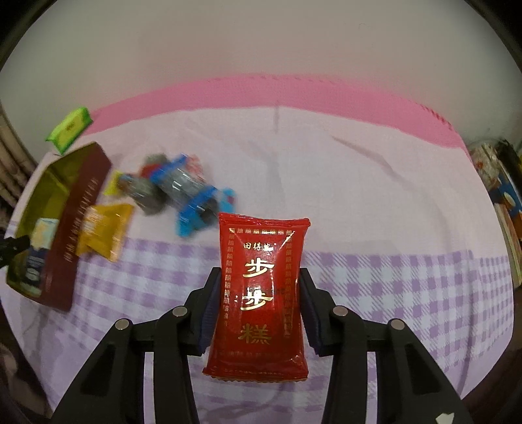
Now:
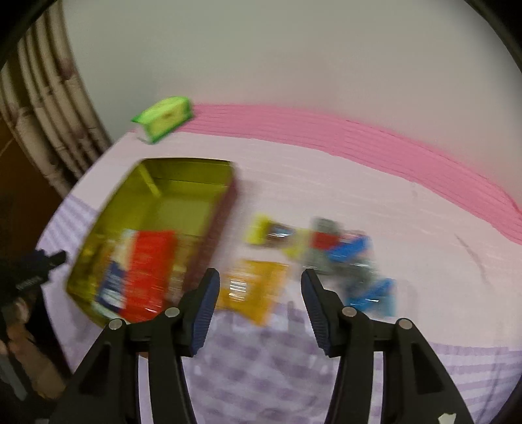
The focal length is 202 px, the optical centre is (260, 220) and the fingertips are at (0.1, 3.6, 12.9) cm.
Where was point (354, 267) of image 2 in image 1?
[174, 183]
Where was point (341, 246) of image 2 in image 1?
[162, 169]
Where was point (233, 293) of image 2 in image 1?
[87, 234]
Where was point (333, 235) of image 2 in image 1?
[157, 164]
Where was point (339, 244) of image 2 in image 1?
[160, 168]
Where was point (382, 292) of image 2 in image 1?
[207, 199]
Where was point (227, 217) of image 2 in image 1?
[101, 184]
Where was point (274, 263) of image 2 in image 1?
[121, 205]
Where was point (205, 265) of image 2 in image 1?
[80, 224]
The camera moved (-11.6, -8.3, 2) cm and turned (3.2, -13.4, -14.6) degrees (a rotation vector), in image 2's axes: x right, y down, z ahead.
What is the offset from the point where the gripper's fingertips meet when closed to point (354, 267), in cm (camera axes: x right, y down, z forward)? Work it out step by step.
In image 1: (174, 183)
Lens distortion: too large to triangulate
Depth ~ 16.3 cm
Right of the camera ~ 8.5 cm
Down from the camera ~ 4.1 cm
From the fingertips = (right, down, depth) - fingertips = (8.5, 4.1, 16.3) - (0.1, 3.6, 12.9) = (8.4, 0.5, 3.4) cm
If I closed now, would that point be between the fingertips? no
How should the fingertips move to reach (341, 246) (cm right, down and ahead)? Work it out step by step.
In image 1: (162, 169)
Lens distortion: too large to triangulate
Depth ~ 17.8 cm
Right of the camera ~ 7.7 cm
Down from the camera ~ 2.4 cm
From the fingertips = (right, down, depth) - fingertips = (7.7, 2.4, 17.8) - (0.1, 3.6, 12.9) = (7.6, -1.2, 4.9) cm
If I closed now, would that point be between the fingertips? no
